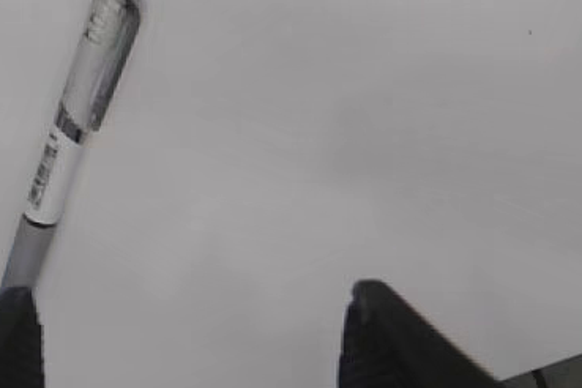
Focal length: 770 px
In the gripper's frame, what's the up/down move from the current aim to the pen near [115, 16]? Up: 12 millimetres.
So is the pen near [115, 16] left of the fingers, or right of them? Left.
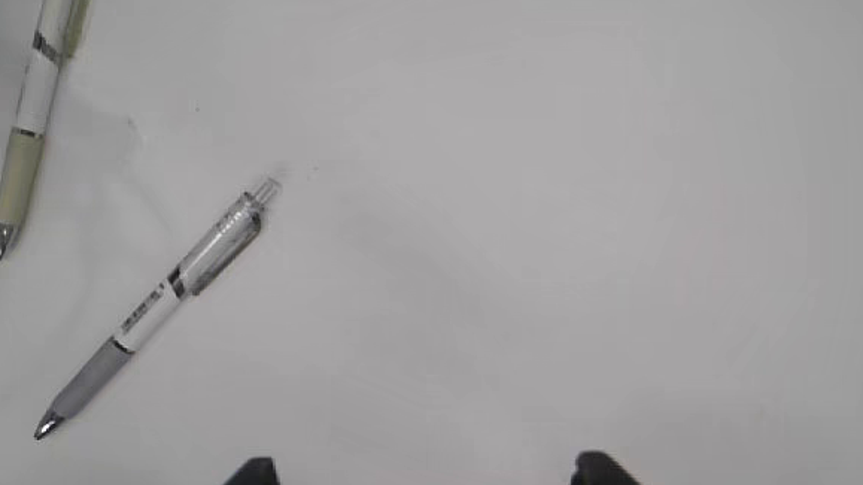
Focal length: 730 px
So is the pen near [236, 230] left of the fingers, or right of them? Left.
